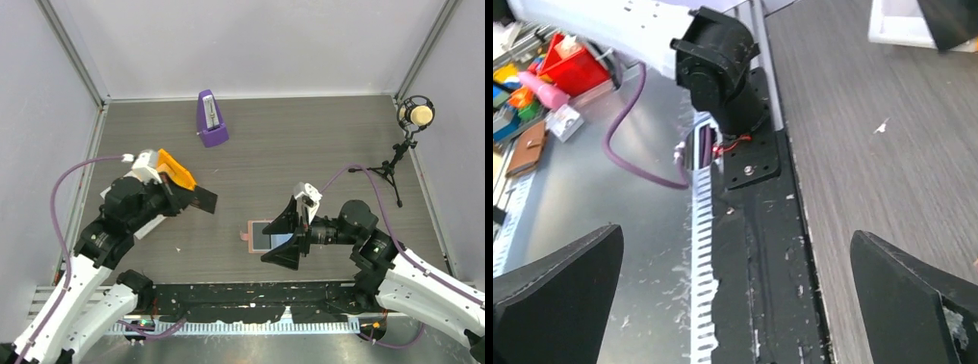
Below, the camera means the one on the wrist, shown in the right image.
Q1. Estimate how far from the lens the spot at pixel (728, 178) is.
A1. Close to 49.5 cm.

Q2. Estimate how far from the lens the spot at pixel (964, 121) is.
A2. Close to 39.5 cm.

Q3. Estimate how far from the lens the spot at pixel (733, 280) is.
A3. Close to 41.6 cm.

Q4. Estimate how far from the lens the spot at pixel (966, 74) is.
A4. Close to 42.5 cm.

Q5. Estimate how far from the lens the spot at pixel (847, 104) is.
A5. Close to 48.3 cm.

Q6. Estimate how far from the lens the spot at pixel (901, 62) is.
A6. Close to 47.8 cm.

